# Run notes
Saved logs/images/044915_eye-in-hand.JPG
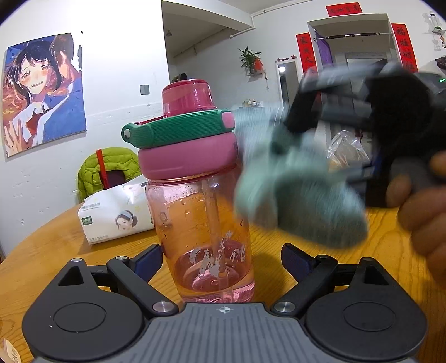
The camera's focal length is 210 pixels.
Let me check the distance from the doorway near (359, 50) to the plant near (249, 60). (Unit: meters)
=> 2.05 m
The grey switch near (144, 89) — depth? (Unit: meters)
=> 1.50 m
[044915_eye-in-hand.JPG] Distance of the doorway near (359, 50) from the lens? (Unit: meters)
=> 2.34 m
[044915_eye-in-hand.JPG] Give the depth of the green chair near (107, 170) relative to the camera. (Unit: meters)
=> 1.23 m
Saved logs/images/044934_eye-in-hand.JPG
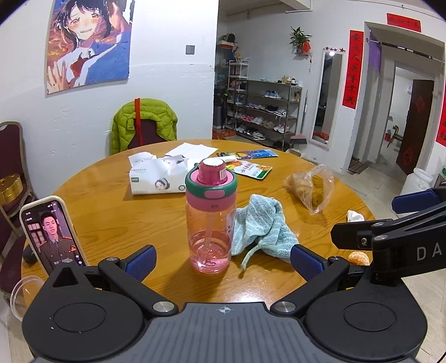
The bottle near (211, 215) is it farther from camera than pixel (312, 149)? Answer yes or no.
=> no
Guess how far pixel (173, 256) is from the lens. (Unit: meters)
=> 0.35 m
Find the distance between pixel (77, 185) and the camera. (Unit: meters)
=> 0.53 m
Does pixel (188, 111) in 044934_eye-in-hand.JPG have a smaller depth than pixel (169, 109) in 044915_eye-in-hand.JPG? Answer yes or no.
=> no
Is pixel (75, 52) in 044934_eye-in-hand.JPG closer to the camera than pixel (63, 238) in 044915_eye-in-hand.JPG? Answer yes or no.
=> no
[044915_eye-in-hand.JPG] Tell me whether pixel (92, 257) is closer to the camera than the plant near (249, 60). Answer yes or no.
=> yes
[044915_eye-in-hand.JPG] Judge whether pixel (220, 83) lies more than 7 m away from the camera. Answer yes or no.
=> no
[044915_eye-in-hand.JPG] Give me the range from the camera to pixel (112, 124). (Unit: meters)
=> 1.36 m
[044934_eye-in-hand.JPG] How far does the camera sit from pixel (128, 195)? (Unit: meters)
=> 0.51 m
